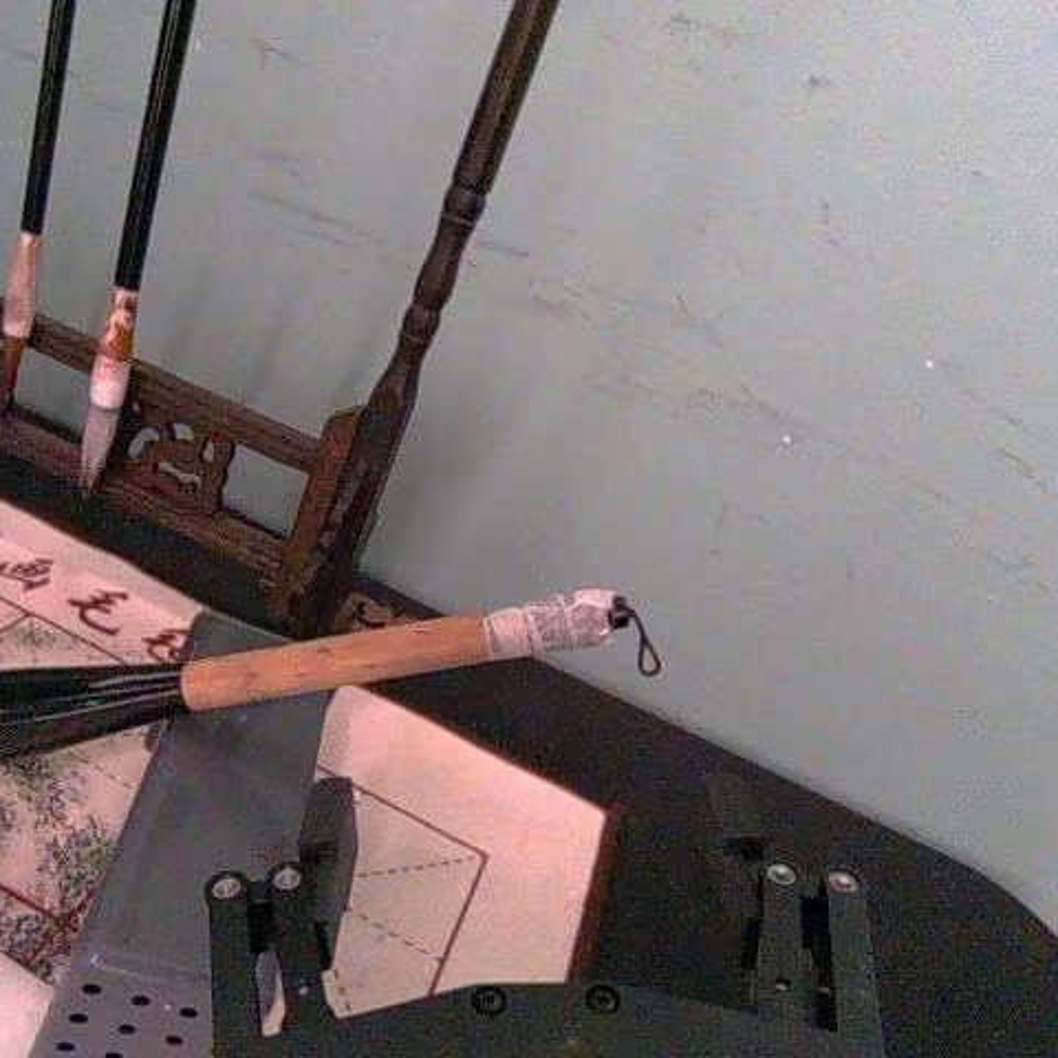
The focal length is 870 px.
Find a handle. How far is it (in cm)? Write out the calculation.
Pixel: (565, 622)
Opposite edges: (180, 685), (611, 613)
Size in pixels = sqrt((611 - 180)^2 + (685 - 613)^2) = 437 px
Real size ≈ 11.8 cm
Depth = focal length * real size / size in pixels = 870 * 11.8 / 437 = 23.5 cm
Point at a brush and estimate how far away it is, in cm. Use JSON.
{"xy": [113, 351], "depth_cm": 30.2}
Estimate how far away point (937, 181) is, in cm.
33.0
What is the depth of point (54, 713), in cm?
24.9
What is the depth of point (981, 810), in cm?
41.6
